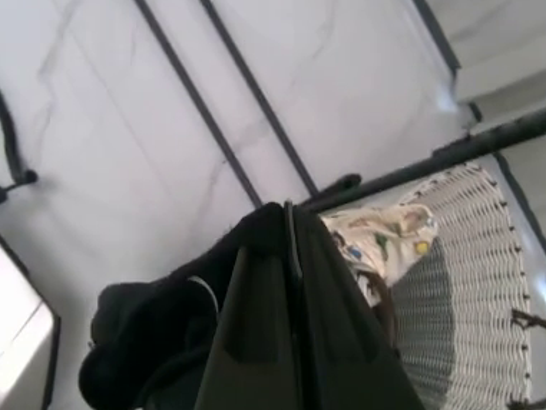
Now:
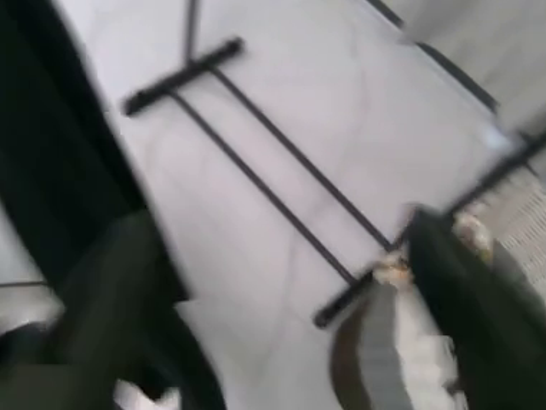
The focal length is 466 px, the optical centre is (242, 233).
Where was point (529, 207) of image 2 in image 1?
[471, 192]
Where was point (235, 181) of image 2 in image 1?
[166, 82]
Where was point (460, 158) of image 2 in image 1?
[408, 115]
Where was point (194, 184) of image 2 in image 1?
[116, 73]
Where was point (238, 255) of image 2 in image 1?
[152, 169]
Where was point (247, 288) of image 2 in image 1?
[155, 208]
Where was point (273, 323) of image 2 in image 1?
[176, 251]
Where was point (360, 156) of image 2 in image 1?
[309, 87]
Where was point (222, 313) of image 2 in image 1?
[122, 230]
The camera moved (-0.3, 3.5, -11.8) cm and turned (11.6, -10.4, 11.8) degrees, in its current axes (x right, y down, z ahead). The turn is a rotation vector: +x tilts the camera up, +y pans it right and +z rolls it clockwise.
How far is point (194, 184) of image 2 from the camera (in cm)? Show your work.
In image 1: (116, 73)
Lens distortion: small
With the camera's turn undone = (116, 73) rotated by (-11.6, 10.4, -11.8) degrees = (188, 194)
Shift in y = 194 - 184 = 10 px
Pixels from centre = 194 - 233 = -39 px
Depth = (focal length × move down - pixels from centre × move ahead) / shift = (466 × 3.5 - (-39) × (-11.8)) / 10 = (1631 - 460.2) / 10 = 1170.8 / 10 = 117.1 cm
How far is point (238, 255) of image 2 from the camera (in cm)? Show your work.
In image 1: (152, 169)
Lens distortion: small
With the camera's turn undone = (152, 169) rotated by (-11.6, 10.4, -11.8) degrees = (236, 274)
Shift in y = 274 - 255 = 19 px
Pixels from centre = 274 - 233 = 41 px
Depth = (focal length × move down - pixels from centre × move ahead) / shift = (466 × 3.5 - 41 × (-11.8)) / 19 = (1631 - (-483.8)) / 19 = 2114.8 / 19 = 111.3 cm
